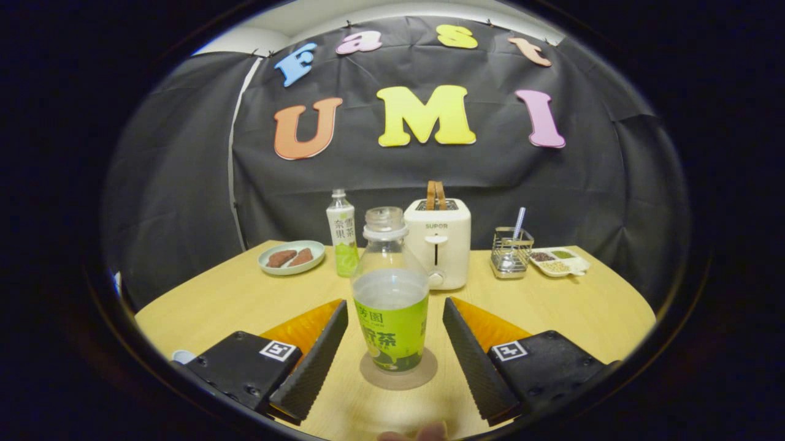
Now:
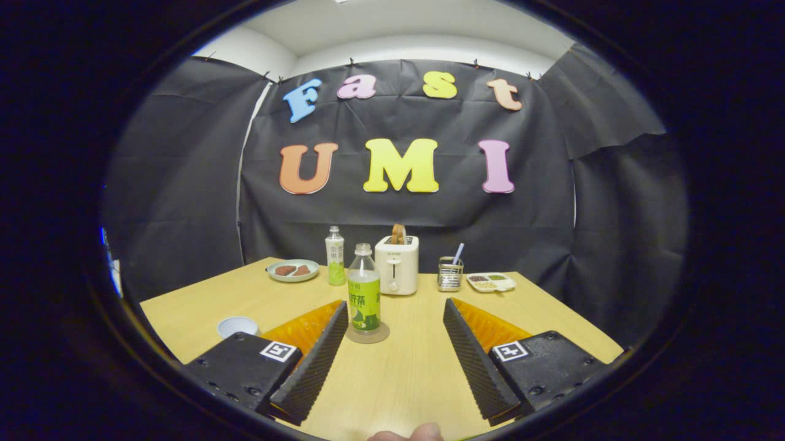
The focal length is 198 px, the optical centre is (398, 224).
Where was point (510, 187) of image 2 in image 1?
[561, 142]
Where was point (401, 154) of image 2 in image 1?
[423, 102]
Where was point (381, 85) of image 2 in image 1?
[387, 38]
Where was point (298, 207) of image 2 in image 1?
[299, 175]
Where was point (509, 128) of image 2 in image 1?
[545, 82]
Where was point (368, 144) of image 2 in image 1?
[380, 94]
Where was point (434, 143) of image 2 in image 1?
[462, 90]
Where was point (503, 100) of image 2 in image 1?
[530, 55]
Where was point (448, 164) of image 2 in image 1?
[483, 112]
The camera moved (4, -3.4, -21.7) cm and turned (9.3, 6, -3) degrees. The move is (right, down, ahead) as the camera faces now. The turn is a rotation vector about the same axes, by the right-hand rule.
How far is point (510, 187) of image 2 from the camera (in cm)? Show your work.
In image 1: (561, 142)
Lens distortion: too large to triangulate
Estimated depth ≈ 81.6 cm
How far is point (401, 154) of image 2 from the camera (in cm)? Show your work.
In image 1: (423, 102)
Lens distortion: too large to triangulate
Estimated depth ≈ 89.9 cm
